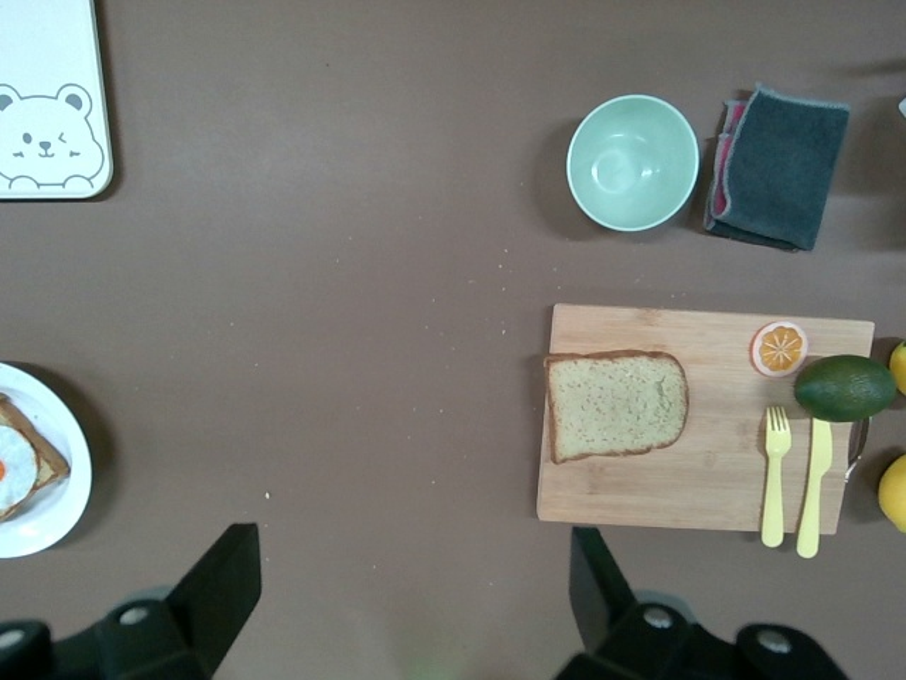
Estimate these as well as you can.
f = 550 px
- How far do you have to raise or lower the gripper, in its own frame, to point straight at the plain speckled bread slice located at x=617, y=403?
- down by 4.7 centimetres
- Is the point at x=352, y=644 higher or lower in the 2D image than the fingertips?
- lower
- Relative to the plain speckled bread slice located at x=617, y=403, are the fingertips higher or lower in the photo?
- lower
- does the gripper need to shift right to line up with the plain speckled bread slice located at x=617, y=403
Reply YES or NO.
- YES
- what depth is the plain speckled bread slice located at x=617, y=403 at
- 55.4 centimetres
